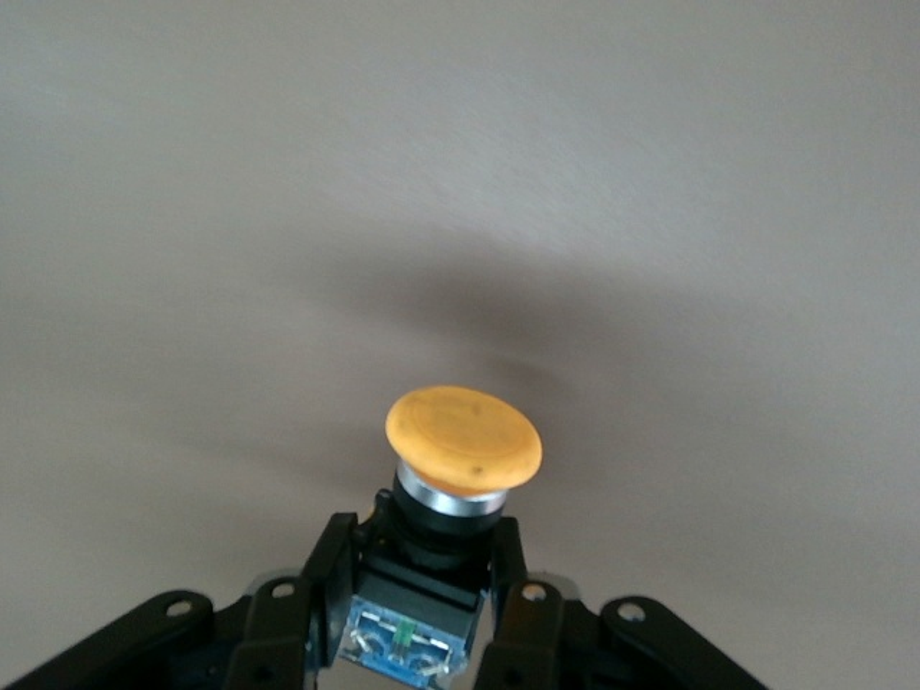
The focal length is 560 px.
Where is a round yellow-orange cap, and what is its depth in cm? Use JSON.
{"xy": [465, 439], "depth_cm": 14.1}
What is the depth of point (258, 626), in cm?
10.6
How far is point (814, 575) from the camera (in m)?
0.27
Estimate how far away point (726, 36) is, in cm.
22.6
